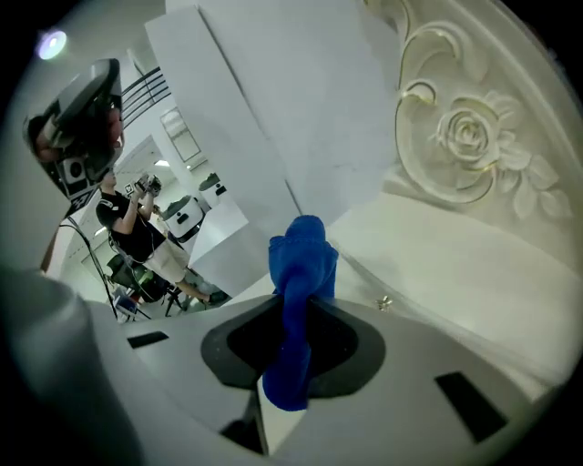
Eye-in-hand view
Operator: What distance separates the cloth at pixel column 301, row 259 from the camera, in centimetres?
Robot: 10.1 cm.
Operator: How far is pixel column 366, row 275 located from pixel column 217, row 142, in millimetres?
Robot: 626 mm.
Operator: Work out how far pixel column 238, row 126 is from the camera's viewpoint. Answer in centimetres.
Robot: 45.4 cm.
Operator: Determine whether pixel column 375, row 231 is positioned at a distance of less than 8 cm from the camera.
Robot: No.
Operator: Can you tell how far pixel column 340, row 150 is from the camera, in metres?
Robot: 0.271 m.
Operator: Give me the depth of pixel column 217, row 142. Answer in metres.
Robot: 0.445 m.
